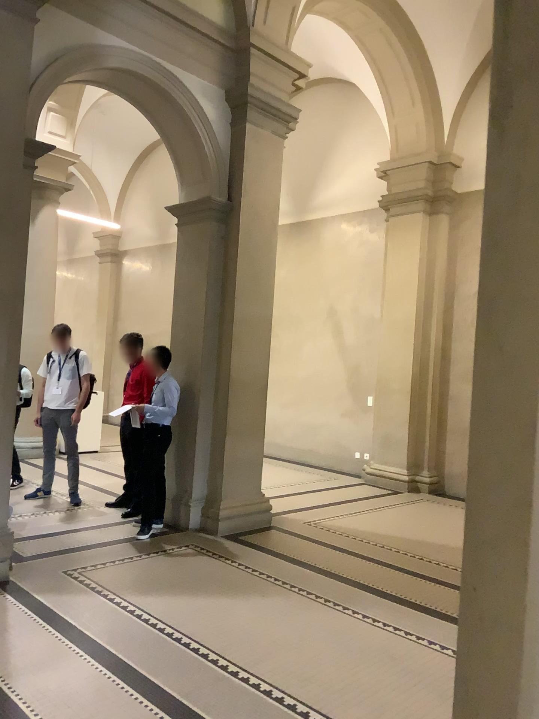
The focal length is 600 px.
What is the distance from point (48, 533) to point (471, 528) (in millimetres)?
4529

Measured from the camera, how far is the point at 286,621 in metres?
3.76

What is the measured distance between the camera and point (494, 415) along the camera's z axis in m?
1.20

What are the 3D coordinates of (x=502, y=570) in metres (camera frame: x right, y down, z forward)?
(0.45, 0.42, 1.16)

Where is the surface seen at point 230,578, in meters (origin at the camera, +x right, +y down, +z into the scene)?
(-0.28, 1.67, 4.42)

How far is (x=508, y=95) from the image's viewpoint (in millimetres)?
1227

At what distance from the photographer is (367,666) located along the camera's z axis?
324cm

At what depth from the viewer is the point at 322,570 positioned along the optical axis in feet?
15.5

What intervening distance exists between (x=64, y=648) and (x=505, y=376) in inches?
117

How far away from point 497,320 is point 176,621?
10.2 ft

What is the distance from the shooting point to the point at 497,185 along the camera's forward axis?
4.03 feet

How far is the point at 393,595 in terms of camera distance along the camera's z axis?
4250 mm

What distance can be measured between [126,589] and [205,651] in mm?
978

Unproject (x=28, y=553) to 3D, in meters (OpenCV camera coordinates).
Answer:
(-1.83, 1.53, 4.57)

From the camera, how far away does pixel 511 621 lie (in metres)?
1.13

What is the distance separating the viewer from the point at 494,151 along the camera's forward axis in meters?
1.24
